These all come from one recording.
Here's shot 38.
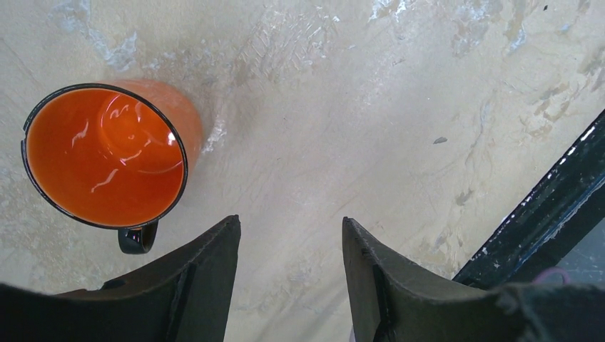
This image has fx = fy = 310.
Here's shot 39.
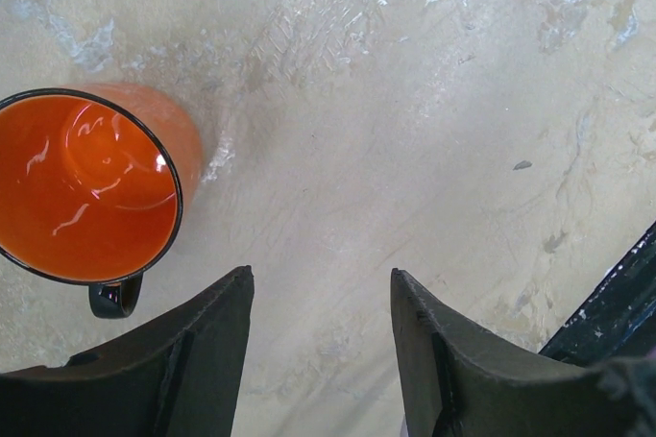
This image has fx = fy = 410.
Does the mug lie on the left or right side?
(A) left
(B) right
(A) left
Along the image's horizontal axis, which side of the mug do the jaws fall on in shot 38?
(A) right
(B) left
(A) right
